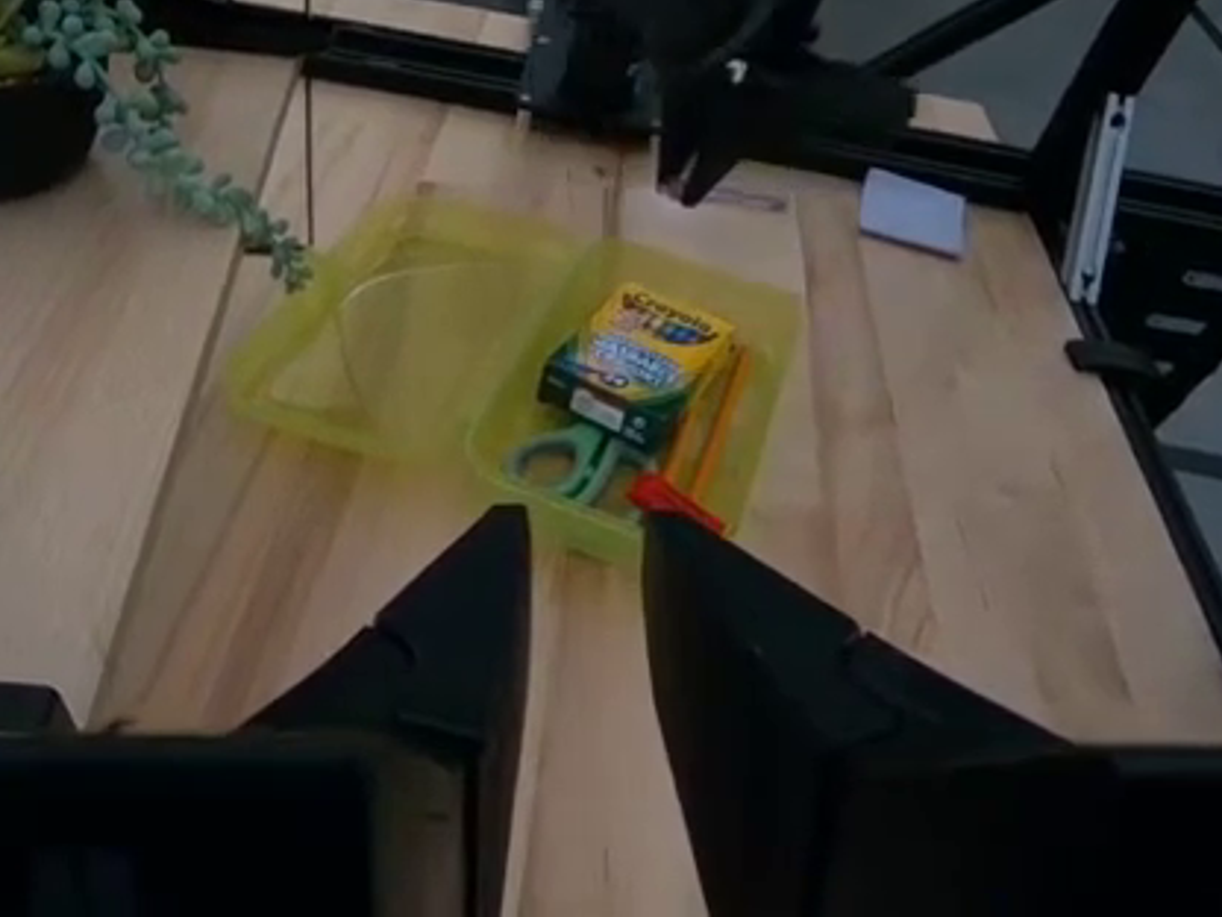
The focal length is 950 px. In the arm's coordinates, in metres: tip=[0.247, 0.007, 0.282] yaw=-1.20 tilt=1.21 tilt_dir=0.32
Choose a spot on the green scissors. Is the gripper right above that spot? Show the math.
Green scissors: at (583, 442)
Where the gripper would land: below the picture
Offset right in the picture: about 0.059 m
Offset up in the picture: about 0.299 m
Picture right, in the arm's axes = (cos(yaw), sin(yaw)) = (cos(-1.20), sin(-1.20)) = (0.362, -0.932)
Picture up, in the arm's axes = (-sin(yaw), cos(yaw)) = (0.932, 0.362)
Move = offset right * picture right + offset up * picture up = 0.059 * (0.362, -0.932) + 0.299 * (0.932, 0.362) = (0.300, 0.053) m
New position = tip + move = (0.247, 0.007) + (0.300, 0.053) = (0.547, 0.060) m
Length of the move = sqrt(0.300^2 + 0.053^2) = 0.305 m
Lined up (within 0.02 m)? 0.305 >= 0.02, so no
